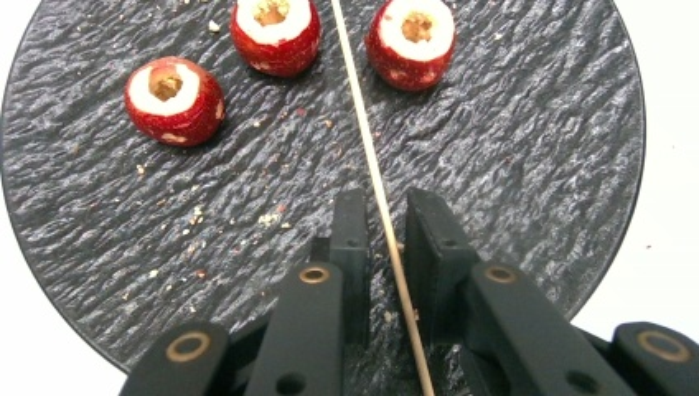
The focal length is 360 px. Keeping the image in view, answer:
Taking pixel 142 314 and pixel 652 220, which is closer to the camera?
pixel 142 314

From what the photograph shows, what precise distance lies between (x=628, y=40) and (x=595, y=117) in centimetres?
3.0

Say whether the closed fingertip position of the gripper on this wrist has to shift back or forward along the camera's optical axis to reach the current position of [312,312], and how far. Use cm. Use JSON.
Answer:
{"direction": "back", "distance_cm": 5.7}

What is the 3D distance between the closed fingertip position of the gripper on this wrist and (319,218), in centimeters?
2.1

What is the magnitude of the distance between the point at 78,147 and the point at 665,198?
8.11 inches

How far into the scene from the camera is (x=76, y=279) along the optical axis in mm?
103

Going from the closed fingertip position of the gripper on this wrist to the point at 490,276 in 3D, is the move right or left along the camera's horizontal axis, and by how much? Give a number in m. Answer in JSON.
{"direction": "right", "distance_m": 0.017}

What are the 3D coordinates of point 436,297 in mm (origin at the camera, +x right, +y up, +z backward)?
(18, -21, -74)

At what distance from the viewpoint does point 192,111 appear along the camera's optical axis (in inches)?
4.37

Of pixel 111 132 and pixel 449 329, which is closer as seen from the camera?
pixel 449 329

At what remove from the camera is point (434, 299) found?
7.5cm

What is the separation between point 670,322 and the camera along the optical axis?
0.389ft

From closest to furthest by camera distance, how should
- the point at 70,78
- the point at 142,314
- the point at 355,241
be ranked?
the point at 355,241, the point at 142,314, the point at 70,78

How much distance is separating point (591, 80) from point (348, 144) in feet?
0.28

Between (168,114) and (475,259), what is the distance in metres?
0.10

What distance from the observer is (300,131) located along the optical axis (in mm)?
128

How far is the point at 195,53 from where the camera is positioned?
0.440 ft

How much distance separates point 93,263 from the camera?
4.17 inches

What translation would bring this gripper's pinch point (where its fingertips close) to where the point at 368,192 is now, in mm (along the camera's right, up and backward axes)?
(-3, 10, -8)

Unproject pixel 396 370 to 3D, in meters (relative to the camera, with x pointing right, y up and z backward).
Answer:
(0.013, -0.047, -0.097)

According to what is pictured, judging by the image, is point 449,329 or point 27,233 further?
point 27,233

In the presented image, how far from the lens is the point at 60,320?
0.12 metres

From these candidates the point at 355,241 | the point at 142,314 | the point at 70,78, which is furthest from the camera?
the point at 70,78

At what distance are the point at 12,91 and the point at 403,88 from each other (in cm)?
13.0

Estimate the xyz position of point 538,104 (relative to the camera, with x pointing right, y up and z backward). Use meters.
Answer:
(0.065, 0.033, -0.124)

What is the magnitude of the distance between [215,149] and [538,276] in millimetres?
112

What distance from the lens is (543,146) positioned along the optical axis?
0.12 meters
